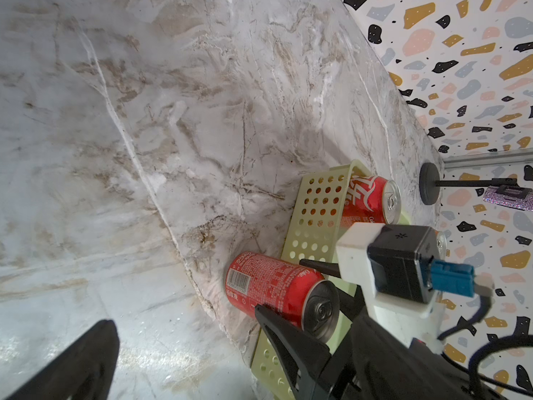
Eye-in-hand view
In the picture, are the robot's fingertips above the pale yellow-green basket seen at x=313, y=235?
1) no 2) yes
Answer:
1
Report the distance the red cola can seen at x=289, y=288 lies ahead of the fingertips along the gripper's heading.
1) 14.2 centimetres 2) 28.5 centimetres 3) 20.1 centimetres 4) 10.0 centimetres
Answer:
4
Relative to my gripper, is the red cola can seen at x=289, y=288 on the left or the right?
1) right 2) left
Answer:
1
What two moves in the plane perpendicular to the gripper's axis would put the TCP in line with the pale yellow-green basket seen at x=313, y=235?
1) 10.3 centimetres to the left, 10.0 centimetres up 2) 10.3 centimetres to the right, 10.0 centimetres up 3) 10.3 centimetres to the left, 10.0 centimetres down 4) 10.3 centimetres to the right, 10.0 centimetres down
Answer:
4
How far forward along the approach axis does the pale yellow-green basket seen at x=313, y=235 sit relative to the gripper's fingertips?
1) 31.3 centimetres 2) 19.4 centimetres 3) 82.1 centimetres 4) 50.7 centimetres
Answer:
2
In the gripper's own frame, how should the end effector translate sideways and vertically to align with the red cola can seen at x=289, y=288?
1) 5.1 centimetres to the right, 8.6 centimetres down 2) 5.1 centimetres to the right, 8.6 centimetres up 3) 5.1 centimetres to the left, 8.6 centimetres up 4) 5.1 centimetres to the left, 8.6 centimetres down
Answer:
1
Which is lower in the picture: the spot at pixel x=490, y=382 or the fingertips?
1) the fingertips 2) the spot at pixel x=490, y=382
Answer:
2
